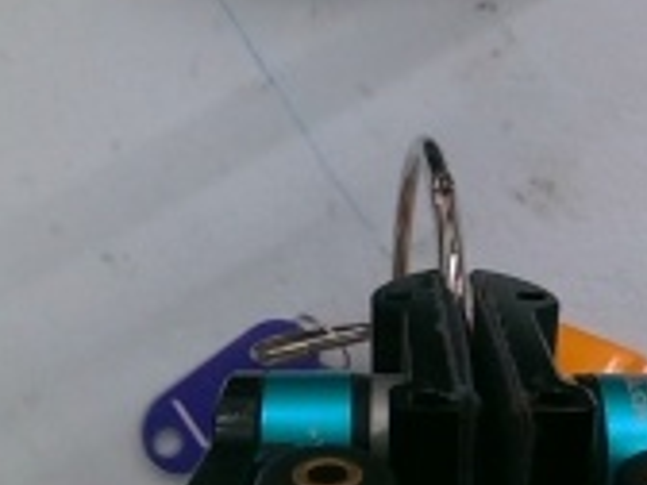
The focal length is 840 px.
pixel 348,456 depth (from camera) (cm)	7.4
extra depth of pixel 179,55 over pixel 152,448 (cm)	3.3
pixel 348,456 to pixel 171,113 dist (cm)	17.1
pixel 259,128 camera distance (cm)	22.7
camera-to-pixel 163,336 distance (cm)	21.2
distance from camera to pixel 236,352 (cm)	20.8
